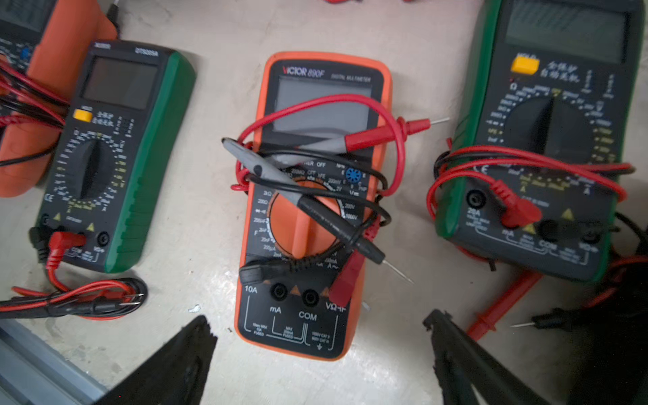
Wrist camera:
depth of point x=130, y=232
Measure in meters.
0.175 meters
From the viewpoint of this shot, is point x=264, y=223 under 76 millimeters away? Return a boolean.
false
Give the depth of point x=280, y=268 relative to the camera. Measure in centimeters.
12.8 centimeters
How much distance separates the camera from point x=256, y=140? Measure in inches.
5.5 inches
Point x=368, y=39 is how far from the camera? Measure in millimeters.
185 millimeters
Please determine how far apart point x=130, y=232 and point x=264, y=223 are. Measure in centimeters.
11.8 centimeters
